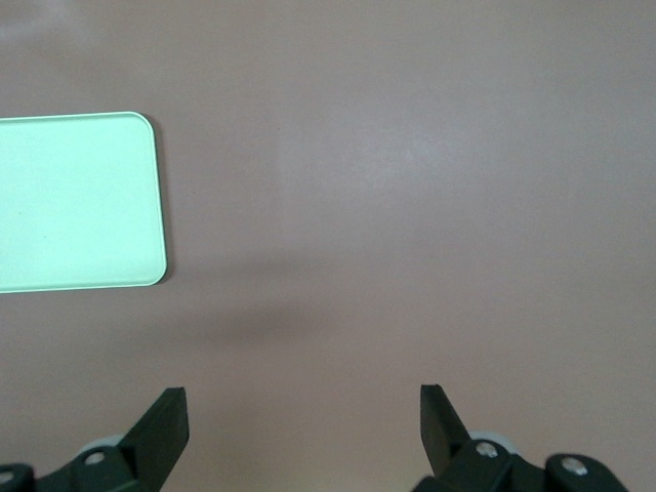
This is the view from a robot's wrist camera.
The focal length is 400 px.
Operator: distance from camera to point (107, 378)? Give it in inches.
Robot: 25.7 inches
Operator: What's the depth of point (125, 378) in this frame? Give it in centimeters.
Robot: 65.1 centimeters
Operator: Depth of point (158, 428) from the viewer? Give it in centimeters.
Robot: 12.4 centimeters
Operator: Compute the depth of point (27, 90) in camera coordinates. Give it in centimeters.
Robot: 59.5 centimeters
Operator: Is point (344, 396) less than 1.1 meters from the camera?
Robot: yes
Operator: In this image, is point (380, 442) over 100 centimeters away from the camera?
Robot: no
